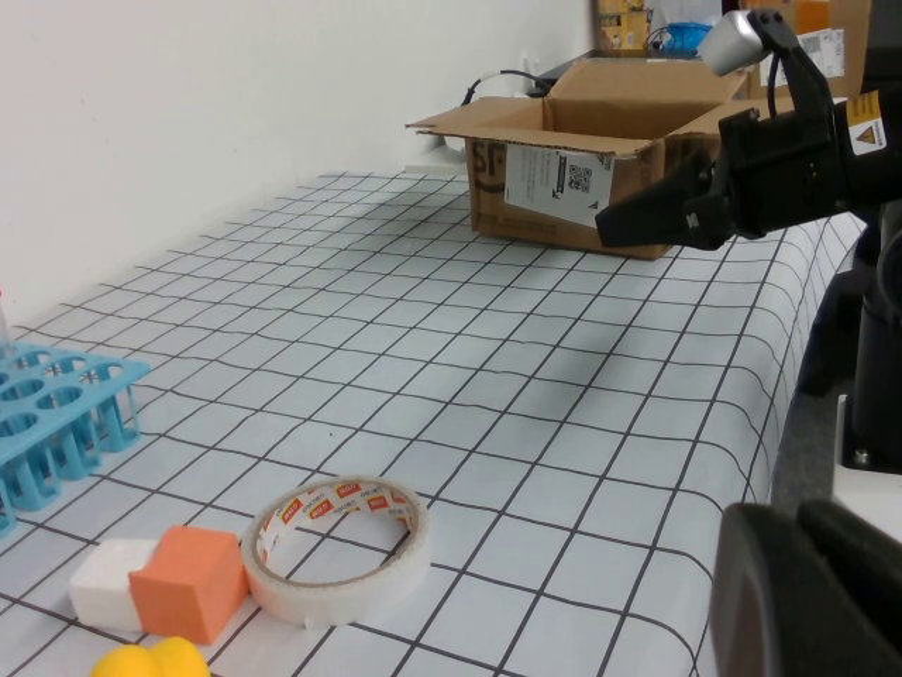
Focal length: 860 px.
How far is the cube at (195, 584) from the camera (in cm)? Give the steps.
Actual span ≈ 5.3 cm
Endpoints: (130, 574), (247, 593)
Apparent span = √((247 − 130)² + (593 − 574)²) = 119 px
Depth = focal length × actual span / apparent span = 860 × 5.3 / 119 = 38.3 cm
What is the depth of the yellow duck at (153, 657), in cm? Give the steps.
Actual span ≈ 3.7 cm
Endpoints: (103, 657), (203, 657)
Apparent span = 203 − 103 = 100 px
Depth = focal length × actual span / apparent span = 860 × 3.7 / 100 = 31.8 cm
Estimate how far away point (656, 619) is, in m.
0.372
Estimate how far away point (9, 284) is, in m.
0.770
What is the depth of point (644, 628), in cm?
36.8
